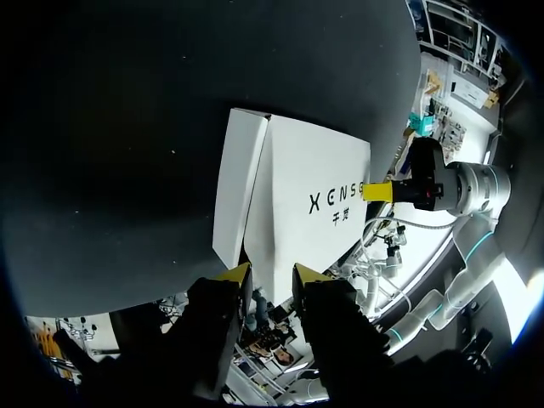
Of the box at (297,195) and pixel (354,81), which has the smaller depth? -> box at (297,195)
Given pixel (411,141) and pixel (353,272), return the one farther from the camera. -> pixel (353,272)
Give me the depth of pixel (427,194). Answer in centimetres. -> 17.2
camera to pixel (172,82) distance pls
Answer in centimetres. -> 7.9
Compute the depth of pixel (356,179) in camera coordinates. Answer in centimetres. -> 19.1
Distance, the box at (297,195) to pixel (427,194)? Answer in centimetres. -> 19.3
